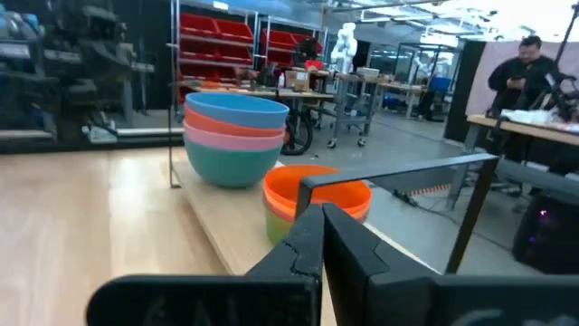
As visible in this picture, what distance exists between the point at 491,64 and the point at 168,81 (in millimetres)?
4534

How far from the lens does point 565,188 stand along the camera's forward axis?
1776 millimetres

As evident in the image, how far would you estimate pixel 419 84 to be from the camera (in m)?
5.287

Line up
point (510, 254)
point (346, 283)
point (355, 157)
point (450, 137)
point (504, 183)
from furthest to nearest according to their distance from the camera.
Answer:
point (450, 137) → point (355, 157) → point (504, 183) → point (510, 254) → point (346, 283)

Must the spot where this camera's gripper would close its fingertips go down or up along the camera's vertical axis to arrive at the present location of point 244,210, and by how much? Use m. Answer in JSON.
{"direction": "down", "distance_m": 0.042}

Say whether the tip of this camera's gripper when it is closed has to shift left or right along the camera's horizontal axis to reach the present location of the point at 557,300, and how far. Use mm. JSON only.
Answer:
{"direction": "right", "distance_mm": 21}

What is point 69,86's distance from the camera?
1.832 ft

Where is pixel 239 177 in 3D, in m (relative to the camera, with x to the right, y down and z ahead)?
(-0.072, 0.019, 0.409)

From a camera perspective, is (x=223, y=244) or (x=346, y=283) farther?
(x=223, y=244)

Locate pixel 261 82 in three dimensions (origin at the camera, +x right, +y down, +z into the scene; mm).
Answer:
(-360, -968, 3481)

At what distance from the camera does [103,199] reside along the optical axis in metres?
0.456

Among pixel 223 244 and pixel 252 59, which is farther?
pixel 252 59

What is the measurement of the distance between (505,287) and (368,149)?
392.3 cm

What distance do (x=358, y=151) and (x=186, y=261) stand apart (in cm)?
354.0

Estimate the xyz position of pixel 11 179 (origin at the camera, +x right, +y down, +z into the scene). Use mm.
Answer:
(-467, 26, 484)

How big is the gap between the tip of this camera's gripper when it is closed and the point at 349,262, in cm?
4.1

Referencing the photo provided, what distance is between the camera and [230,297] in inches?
1.38

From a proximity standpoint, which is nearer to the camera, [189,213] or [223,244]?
[223,244]

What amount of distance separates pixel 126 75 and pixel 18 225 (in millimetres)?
287

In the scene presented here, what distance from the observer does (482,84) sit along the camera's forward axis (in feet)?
13.408

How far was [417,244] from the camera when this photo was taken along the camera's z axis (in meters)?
1.951

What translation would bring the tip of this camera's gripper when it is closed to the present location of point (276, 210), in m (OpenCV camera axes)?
(-0.025, 0.028, 0.183)

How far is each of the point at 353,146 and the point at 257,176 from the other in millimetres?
3629

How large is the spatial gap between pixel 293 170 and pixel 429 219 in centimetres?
222.4

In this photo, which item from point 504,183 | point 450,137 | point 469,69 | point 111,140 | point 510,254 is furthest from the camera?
point 450,137

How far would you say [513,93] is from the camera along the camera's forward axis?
2.404 m

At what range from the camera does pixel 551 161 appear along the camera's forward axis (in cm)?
215.0
